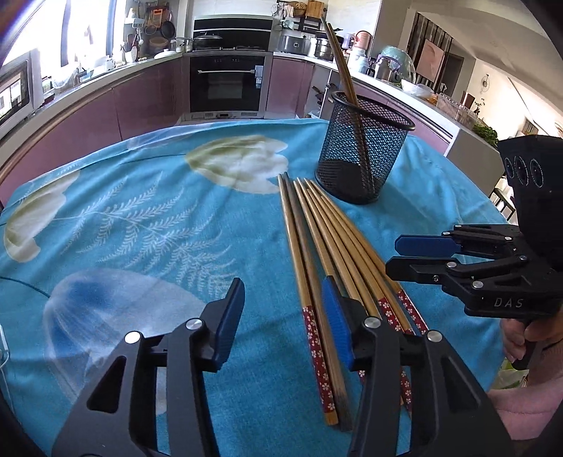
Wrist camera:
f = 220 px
Q1. Along the viewing direction, how far away is pixel [193, 102], in inches?
A1. 74.2

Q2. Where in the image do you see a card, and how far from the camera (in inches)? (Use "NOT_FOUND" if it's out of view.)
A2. NOT_FOUND

Q3. Please tell me the depth of pixel [335, 122] as seen from the camera. Report lengths in inches.
A3. 7.4

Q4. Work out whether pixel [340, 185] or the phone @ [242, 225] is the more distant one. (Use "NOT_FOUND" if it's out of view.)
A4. NOT_FOUND

Q5. Which is nearer to the camera, would you say: the blue tablecloth @ [141, 218] or pixel [191, 81]? (Use "NOT_FOUND" if it's out of view.)
A5. blue tablecloth @ [141, 218]

